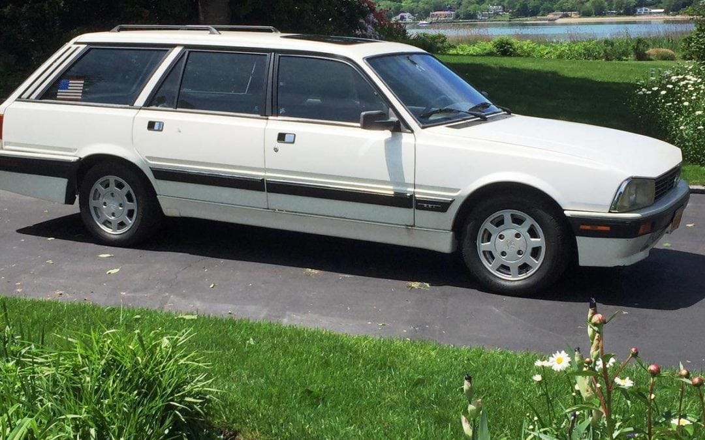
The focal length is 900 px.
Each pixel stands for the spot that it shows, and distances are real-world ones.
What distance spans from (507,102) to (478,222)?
10.5 meters

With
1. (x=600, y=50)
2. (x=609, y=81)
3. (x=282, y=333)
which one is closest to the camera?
(x=282, y=333)

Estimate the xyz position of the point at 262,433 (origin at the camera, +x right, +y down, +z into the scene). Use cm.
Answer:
(-39, 93, 390)

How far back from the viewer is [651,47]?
32.0 meters

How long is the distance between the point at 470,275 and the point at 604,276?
3.42 ft

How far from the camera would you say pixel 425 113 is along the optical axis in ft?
22.0

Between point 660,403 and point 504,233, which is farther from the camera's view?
point 504,233

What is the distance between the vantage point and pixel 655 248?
771 centimetres

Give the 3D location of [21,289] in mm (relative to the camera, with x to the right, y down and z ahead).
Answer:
(-2342, 490, 6352)

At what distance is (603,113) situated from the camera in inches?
597

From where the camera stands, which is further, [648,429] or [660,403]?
[660,403]

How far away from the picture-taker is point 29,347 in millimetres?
3764

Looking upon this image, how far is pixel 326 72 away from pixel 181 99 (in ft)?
4.08

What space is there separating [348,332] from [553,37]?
104 feet

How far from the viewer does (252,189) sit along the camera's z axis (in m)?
6.90

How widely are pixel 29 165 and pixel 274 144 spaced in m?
2.33

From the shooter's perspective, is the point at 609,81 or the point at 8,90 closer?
the point at 8,90

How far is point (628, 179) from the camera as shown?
5.95 m

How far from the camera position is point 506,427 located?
3.94m

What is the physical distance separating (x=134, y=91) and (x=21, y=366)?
4129 millimetres

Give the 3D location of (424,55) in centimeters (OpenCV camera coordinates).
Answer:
(61, -141, 764)

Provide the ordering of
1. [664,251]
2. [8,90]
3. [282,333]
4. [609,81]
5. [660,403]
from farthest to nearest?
[609,81] > [8,90] > [664,251] > [282,333] > [660,403]

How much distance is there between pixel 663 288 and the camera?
6.62m
